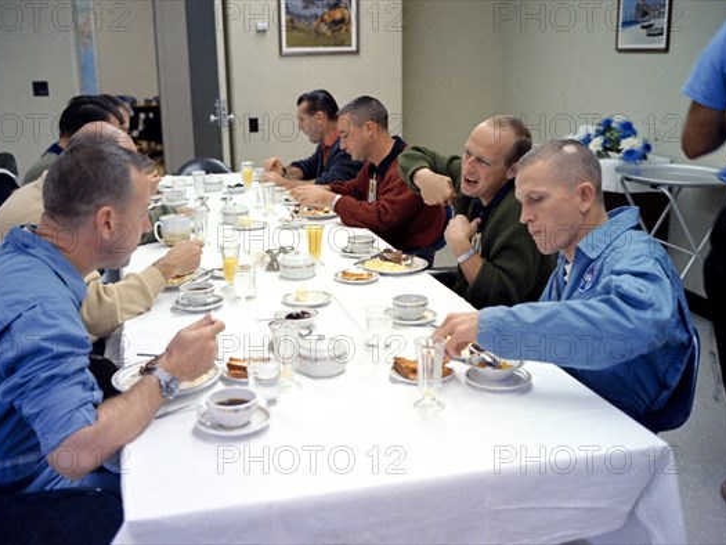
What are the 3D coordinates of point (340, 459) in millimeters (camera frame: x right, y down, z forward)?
(-39, 331, 1377)

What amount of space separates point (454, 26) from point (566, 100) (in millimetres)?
1408

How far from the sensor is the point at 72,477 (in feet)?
4.47

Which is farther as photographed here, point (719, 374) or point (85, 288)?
point (719, 374)

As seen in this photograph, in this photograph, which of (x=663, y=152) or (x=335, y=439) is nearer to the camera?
(x=335, y=439)

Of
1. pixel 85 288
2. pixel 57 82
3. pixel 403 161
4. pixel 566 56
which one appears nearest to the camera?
pixel 85 288

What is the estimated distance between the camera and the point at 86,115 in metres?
3.51

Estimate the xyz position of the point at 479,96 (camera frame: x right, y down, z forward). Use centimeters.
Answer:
(104, -158, 699)

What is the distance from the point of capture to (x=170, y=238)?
10.1ft

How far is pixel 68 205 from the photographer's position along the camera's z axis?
1.58 meters

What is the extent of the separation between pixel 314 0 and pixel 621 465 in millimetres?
5399

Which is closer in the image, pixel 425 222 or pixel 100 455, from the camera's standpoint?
pixel 100 455

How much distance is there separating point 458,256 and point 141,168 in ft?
3.88

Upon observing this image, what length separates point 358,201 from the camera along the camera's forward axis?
3764mm

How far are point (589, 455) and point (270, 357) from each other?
734 mm

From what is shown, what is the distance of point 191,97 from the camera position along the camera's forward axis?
8.16 m

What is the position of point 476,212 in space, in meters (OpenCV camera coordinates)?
(0.42, -0.22, 2.87)

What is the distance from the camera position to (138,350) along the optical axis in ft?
6.32

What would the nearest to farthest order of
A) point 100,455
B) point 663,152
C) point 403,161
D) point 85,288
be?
point 100,455 < point 85,288 < point 403,161 < point 663,152

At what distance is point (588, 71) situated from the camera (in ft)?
18.3

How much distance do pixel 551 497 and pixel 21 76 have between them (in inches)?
280

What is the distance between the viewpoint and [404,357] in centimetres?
184

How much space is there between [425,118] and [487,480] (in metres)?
5.87
